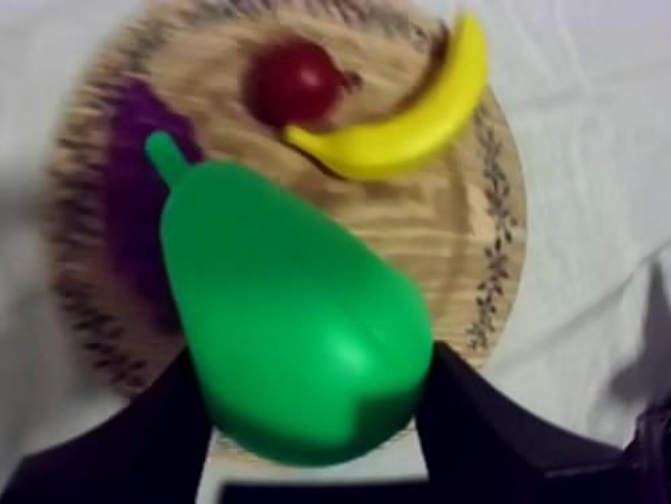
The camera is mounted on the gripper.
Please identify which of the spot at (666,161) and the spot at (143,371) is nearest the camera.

The spot at (143,371) is closest.

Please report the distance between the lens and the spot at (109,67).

About 11 in.

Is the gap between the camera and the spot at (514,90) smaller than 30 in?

Yes

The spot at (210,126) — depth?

The depth is 12 in.

